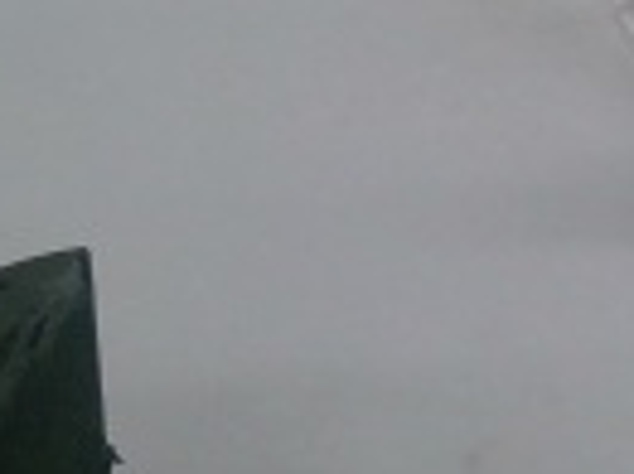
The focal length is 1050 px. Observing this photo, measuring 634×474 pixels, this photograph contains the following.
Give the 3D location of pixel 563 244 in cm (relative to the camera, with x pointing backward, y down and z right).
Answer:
(-22.2, 0.2, 5.3)

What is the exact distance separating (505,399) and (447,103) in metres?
0.092

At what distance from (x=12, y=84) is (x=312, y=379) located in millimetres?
108

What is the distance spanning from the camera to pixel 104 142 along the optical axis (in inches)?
9.18

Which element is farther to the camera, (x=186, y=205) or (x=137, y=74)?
(x=137, y=74)

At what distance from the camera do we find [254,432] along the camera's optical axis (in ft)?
0.587

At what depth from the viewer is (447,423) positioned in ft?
0.603

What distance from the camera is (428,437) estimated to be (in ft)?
0.593

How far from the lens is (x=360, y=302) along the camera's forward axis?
0.670 feet

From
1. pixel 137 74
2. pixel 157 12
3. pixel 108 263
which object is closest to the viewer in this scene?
pixel 108 263

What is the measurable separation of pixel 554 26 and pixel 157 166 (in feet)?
0.402

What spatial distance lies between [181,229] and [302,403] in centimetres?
5.0

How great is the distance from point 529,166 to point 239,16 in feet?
0.288

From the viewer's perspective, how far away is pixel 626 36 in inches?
11.31

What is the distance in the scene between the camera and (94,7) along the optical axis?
274 mm

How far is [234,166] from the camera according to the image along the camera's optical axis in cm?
23.2

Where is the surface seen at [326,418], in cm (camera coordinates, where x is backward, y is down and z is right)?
(-18.3, 3.2, 0.2)

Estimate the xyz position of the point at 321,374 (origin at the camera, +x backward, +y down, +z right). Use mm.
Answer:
(-189, 25, 1)

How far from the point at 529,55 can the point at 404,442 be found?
13.3 centimetres

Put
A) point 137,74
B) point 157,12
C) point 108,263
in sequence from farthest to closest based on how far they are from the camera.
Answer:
point 157,12, point 137,74, point 108,263

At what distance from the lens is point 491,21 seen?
286 mm

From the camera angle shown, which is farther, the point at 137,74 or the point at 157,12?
the point at 157,12
